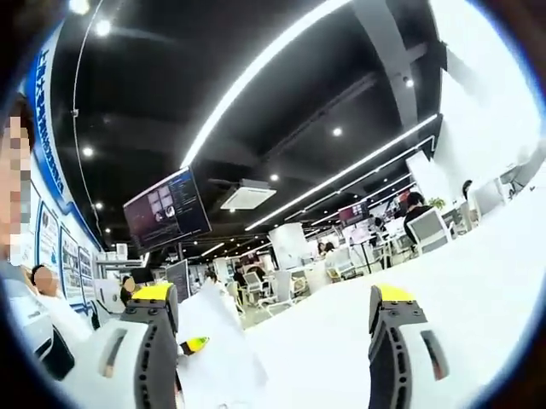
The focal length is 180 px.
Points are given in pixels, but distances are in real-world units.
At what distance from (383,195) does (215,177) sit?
499.3cm

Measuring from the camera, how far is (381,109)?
2.344 metres

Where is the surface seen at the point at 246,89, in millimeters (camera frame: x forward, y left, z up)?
(1808, 330, 1426)

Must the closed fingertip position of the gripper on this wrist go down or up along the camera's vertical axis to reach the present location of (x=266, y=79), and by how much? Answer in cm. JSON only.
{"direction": "up", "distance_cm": 157.6}

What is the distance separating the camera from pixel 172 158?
239.9 cm

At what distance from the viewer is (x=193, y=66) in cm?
130.4

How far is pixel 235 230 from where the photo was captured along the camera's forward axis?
508.1 centimetres

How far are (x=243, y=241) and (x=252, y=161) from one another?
3.025 metres

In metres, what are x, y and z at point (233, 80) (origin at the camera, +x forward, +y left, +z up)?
(1.625, 0.454, 1.435)

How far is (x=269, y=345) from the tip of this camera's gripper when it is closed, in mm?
672

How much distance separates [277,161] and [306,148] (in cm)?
56.9

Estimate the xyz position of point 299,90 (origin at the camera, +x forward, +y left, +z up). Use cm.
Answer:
(196.2, -34.2, 151.5)

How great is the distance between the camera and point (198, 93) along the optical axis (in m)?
1.630

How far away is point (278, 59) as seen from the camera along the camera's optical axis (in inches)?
59.51

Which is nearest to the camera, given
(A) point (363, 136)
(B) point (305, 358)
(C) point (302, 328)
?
(B) point (305, 358)

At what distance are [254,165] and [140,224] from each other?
97.07 inches

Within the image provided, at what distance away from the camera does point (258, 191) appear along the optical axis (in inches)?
137.63

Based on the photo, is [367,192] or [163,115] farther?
[367,192]

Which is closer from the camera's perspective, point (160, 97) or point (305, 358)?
point (305, 358)

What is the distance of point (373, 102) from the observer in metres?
2.224

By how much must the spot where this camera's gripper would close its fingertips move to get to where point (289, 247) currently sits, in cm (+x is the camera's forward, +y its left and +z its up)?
(479.5, -43.8, -107.1)

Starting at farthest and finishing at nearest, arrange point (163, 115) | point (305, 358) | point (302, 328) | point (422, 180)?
point (422, 180) > point (163, 115) > point (302, 328) > point (305, 358)

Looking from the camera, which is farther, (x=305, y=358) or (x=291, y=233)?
(x=291, y=233)

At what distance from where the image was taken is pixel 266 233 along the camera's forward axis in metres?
5.453

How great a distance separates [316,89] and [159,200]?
2243 mm

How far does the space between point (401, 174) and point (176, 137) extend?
589.4 cm

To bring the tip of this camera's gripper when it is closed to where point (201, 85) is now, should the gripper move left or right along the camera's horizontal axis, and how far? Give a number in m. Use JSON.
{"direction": "left", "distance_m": 0.814}
